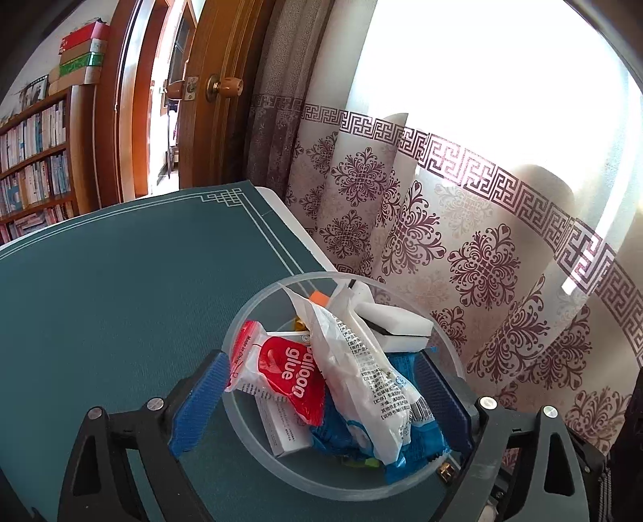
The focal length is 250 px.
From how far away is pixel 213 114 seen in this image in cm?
46.4

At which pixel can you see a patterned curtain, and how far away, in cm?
(462,249), 31.0 cm

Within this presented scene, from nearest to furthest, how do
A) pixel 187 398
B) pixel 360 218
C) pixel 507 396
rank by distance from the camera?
pixel 187 398 < pixel 507 396 < pixel 360 218

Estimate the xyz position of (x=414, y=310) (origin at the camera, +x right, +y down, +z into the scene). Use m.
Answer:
(0.103, 0.033, 0.268)

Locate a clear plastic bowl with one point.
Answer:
(257, 309)

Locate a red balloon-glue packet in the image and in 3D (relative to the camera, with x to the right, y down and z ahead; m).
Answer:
(285, 370), at (-0.025, 0.059, 0.157)

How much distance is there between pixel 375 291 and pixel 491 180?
0.684 ft

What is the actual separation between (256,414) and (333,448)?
2.43 inches

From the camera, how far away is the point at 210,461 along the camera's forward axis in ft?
0.451

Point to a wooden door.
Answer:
[217,100]

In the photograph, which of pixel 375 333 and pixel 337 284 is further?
pixel 337 284

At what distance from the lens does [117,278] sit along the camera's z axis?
0.232m

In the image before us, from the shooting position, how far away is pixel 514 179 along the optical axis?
23.6 centimetres

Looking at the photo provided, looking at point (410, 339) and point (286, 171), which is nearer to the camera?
point (410, 339)

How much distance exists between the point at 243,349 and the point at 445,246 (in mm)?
280

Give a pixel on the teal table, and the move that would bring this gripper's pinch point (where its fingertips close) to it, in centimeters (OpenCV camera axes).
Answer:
(121,289), offset (-24.2, -2.7, 9.3)

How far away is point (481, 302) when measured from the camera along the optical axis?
33.1 cm

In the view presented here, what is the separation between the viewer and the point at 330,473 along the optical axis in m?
0.145

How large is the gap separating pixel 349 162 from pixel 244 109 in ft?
1.775

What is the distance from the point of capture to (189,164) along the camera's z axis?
0.447 m

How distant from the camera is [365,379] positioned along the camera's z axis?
133mm

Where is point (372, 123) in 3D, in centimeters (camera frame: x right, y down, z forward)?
(10.1, -32.8, 42.8)

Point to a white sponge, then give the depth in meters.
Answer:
(394,325), 0.175 meters
